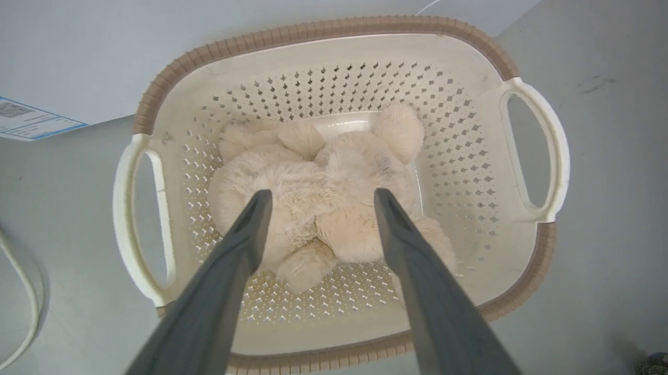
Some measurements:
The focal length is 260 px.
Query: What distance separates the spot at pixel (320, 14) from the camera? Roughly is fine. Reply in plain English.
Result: The spot at pixel (320, 14) lies at roughly 8 inches from the camera.
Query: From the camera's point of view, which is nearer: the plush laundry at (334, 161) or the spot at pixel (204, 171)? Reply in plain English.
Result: Checking the plush laundry at (334, 161) against the spot at pixel (204, 171), the one with less depth is the plush laundry at (334, 161).
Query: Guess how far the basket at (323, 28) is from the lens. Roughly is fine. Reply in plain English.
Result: From the look of it, the basket at (323, 28) is 8 inches from the camera.
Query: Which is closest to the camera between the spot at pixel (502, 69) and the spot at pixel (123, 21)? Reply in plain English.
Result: Looking at the spot at pixel (502, 69) and the spot at pixel (123, 21), what sits nearer the lens is the spot at pixel (123, 21).
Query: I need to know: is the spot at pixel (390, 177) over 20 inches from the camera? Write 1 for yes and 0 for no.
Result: 0
